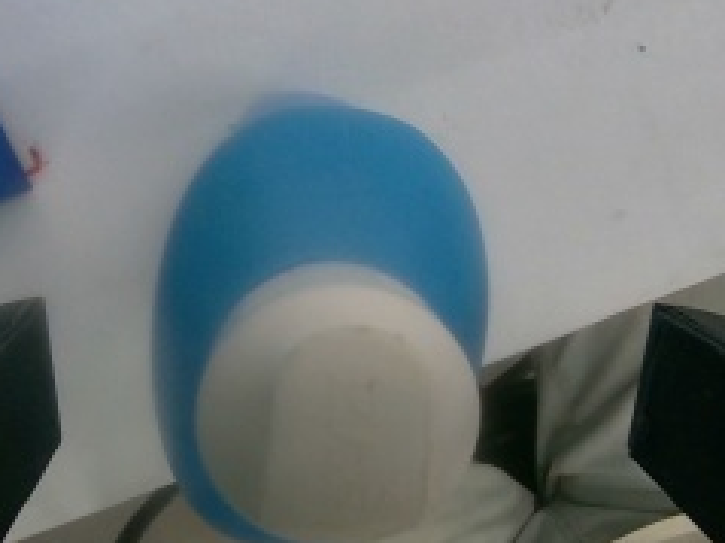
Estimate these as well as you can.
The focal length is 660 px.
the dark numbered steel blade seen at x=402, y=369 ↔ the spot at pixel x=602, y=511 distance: not in the image
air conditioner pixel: no air conditioner in view
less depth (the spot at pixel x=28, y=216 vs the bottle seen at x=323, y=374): the bottle seen at x=323, y=374
